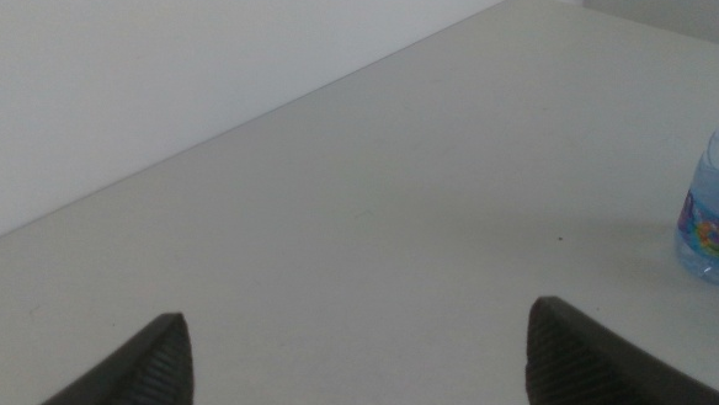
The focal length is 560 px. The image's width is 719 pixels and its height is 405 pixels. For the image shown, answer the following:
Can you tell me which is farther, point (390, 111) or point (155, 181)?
point (390, 111)

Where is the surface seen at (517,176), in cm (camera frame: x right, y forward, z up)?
(14.0, 49.6, 2.3)

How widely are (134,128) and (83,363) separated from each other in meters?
0.241

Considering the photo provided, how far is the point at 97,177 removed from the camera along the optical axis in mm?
543

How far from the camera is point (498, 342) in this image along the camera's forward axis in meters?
0.366

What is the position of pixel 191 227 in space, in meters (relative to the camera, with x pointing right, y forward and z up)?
(-0.149, 0.493, -0.022)

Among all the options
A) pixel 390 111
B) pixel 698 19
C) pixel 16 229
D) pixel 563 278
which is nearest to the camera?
pixel 563 278

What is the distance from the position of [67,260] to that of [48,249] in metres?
0.029

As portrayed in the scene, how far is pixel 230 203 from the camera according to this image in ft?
1.681

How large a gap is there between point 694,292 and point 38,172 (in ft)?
1.770

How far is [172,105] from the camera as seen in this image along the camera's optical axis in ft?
1.823

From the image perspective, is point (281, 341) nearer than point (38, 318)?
Yes

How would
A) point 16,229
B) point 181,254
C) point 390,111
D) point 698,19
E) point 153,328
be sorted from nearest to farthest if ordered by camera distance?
point 153,328
point 181,254
point 16,229
point 390,111
point 698,19

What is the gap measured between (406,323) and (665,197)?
24.1cm

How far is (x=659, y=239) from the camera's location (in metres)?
0.421

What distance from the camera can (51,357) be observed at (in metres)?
0.397

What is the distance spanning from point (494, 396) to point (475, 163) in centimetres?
23.9

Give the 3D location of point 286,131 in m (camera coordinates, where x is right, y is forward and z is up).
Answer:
(-0.079, 0.597, 0.077)

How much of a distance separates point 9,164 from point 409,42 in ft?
1.547

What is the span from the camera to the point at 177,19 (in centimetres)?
52.0

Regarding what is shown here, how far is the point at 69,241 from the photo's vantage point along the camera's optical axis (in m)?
0.495

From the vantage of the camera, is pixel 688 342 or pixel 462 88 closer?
pixel 688 342

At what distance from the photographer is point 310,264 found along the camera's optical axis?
0.442 m
